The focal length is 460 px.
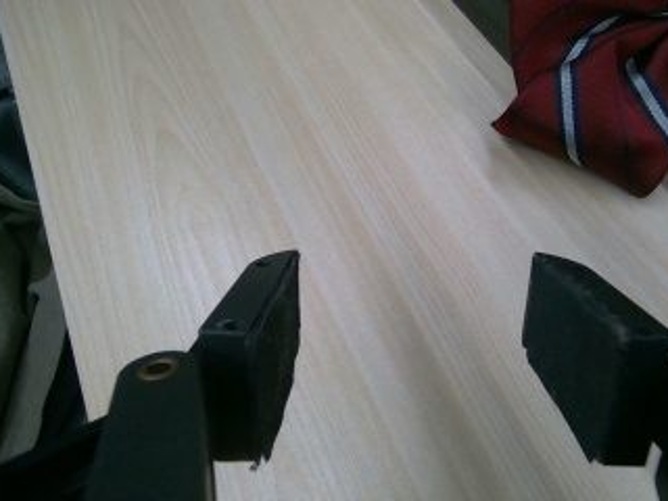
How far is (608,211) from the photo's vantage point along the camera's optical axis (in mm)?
170

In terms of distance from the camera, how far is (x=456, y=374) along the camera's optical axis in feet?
0.533

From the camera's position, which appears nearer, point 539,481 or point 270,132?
point 539,481

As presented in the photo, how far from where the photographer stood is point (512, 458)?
0.489 feet

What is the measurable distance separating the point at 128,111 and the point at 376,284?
0.162m

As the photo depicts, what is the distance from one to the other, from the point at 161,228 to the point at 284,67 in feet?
0.325

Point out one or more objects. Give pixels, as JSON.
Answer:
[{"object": "striped red bow tie", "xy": [660, 86]}]

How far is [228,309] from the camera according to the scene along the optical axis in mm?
79

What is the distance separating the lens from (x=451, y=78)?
0.674 feet

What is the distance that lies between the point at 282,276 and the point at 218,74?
0.181 meters

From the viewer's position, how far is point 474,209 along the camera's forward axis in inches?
7.17

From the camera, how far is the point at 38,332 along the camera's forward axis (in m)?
0.276

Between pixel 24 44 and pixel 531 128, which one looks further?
pixel 24 44

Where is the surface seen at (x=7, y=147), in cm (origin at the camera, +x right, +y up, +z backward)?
(-21.7, 6.9, -31.8)

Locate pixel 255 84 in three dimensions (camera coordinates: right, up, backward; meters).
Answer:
(-0.039, 0.083, -0.230)

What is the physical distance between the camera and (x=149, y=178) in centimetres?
22.4

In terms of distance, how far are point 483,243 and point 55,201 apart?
0.204 m

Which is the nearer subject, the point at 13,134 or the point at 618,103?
the point at 618,103
